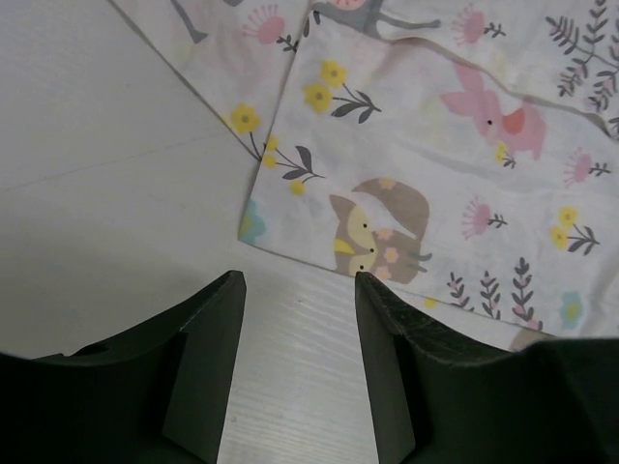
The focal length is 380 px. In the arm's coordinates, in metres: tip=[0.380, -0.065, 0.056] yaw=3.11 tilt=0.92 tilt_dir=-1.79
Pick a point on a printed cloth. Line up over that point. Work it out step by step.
Printed cloth: at (443, 163)
Where the gripper would land: (280, 270)
Offset right in the image ≈ 0.092 m
Offset up in the image ≈ 0.058 m
Image right, in the arm's axes = (cos(yaw), sin(yaw)) = (cos(3.11), sin(3.11)) = (-1.000, 0.032)
Image up, in the arm's axes = (-sin(yaw), cos(yaw)) = (-0.032, -1.000)
Move = offset right · image right + offset up · image up = 0.092 · (-1.000, 0.032) + 0.058 · (-0.032, -1.000) = (-0.094, -0.055) m
Goal = tip + move = (0.380, -0.065) + (-0.094, -0.055) = (0.286, -0.120) m
Length of the move = √((-0.094)² + (-0.055)²) = 0.109 m
Lined up already (within 0.02 m)? 0.109 ≥ 0.02, so no
